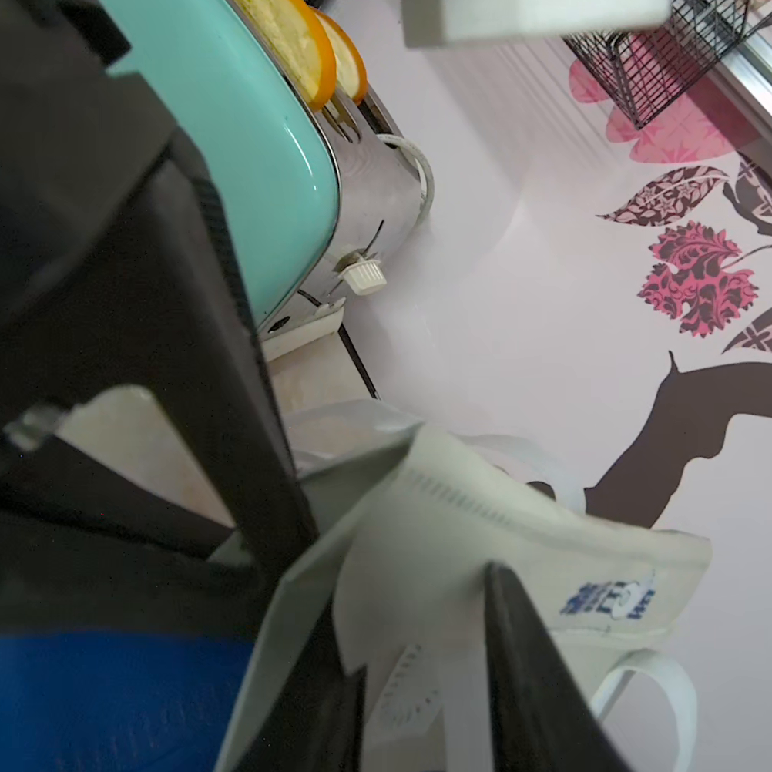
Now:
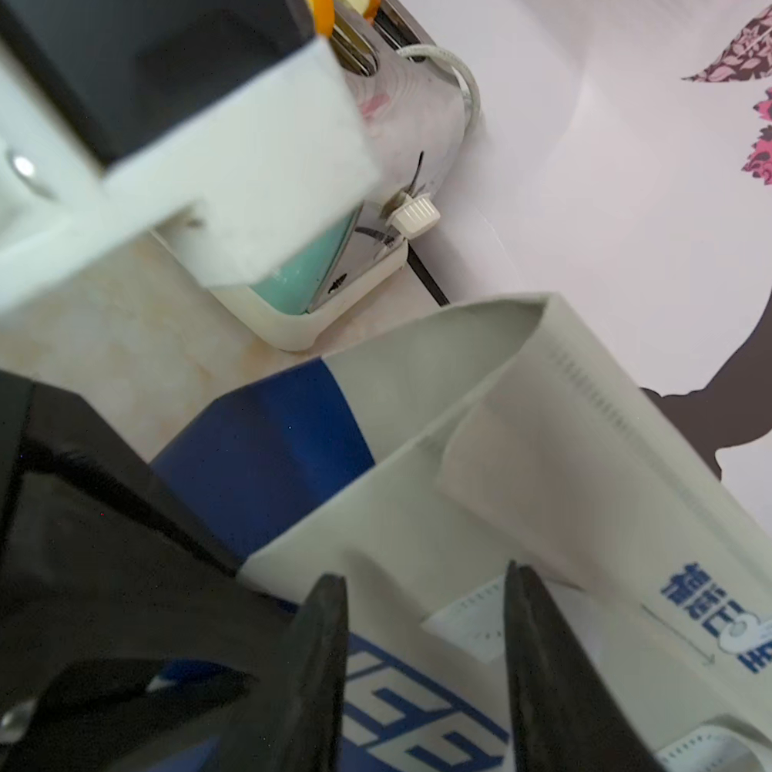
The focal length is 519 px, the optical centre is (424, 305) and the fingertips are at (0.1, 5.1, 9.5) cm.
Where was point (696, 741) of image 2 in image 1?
[616, 676]
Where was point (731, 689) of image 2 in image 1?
[624, 634]
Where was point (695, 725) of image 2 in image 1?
[606, 673]
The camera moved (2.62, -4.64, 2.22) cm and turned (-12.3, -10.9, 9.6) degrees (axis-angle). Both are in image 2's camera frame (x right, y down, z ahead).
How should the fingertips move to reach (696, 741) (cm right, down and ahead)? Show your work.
Match in image 1: (616, 676)
Lens distortion: small
Corrected for the turn = (616, 676) rotated by (12.3, 10.9, -9.6) degrees = (758, 512)
Parallax in y = 512 − 741 = -229 px
Pixels from centre = 512 − 305 = 207 px
Depth = (focal length × move down − pixels from centre × move ahead) / parallax = (519 × (-4.64) − 207 × 2.22) / (-229) = (-2408.16 − 459.54) / (-229) = -2867.7 / (-229) = 12.5 cm
Right of the camera ≈ 6.6 cm
Down from the camera ≈ 9.8 cm
Offset = (right, down, depth) − fingertips = (6.6, 9.8, 12.5) − (0.1, 5.1, 9.5) = (6.5, 4.7, 3.0) cm
If I closed now, would that point be between the fingertips? no
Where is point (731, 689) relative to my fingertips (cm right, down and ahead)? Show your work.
Match in image 1: (624, 634)
Lens distortion: small
Corrected for the turn = (624, 634) rotated by (12.3, 10.9, -9.6) degrees = (765, 475)
Parallax in y = 475 − 689 = -214 px
Pixels from centre = 475 − 305 = 170 px
Depth = (focal length × move down − pixels from centre × move ahead) / parallax = (519 × (-4.64) − 170 × 2.22) / (-214) = (-2408.16 − 377.4) / (-214) = -2785.56 / (-214) = 13.0 cm
Right of the camera ≈ 7.7 cm
Down from the camera ≈ 9.0 cm
Offset = (right, down, depth) − fingertips = (7.7, 9.0, 13.0) − (0.1, 5.1, 9.5) = (7.6, 3.9, 3.5) cm
If I closed now, would that point be between the fingertips? no
